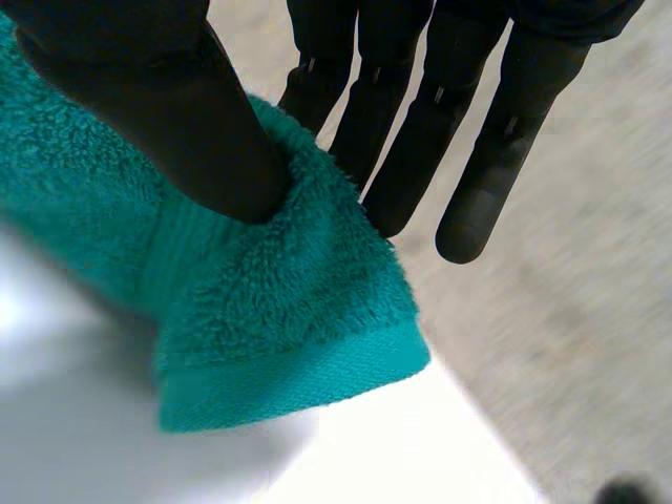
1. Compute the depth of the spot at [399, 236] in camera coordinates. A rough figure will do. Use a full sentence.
The distance from the camera to the spot at [399, 236] is 56 cm.
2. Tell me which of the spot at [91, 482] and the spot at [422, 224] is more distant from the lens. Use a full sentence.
Comparing how far the spot at [91, 482] and the spot at [422, 224] are from the camera, the farther is the spot at [422, 224].
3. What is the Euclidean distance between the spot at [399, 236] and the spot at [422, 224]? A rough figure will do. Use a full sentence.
The segment joining the spot at [399, 236] and the spot at [422, 224] has a length of 3 cm.
